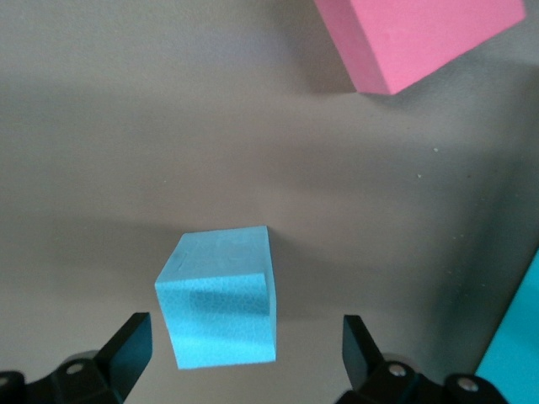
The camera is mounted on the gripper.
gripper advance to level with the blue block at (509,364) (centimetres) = 6.4
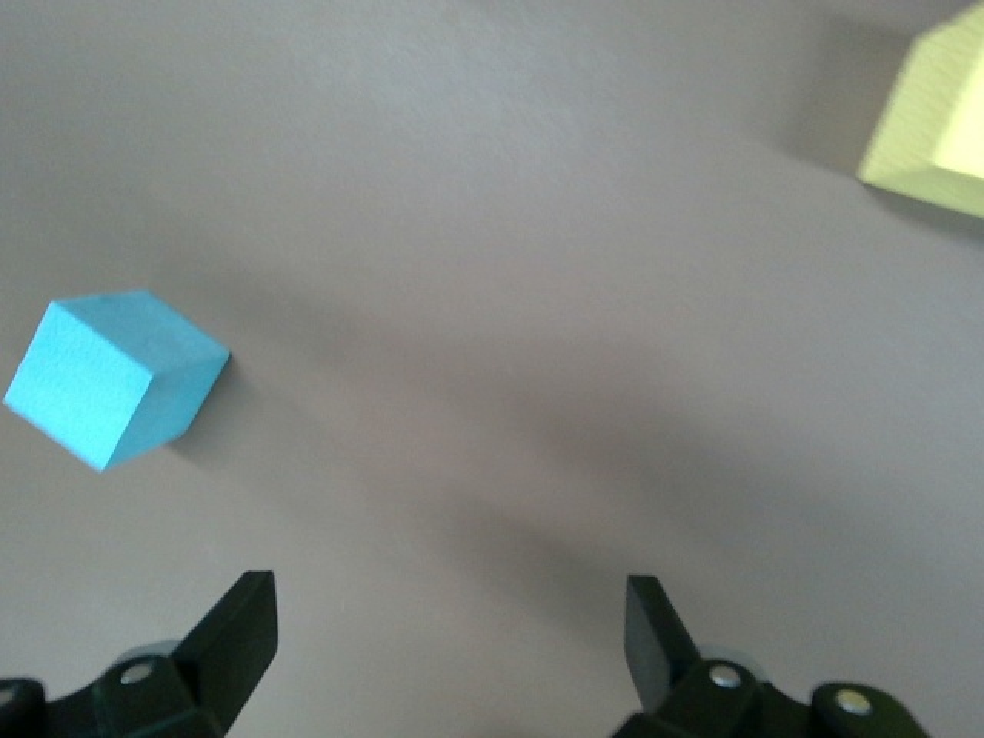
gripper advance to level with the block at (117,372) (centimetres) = 11.6
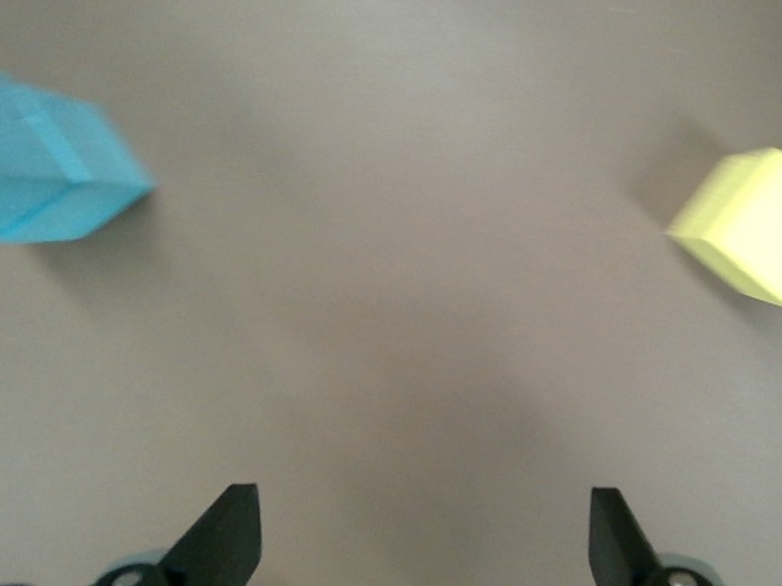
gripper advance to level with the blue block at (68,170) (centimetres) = 13.2
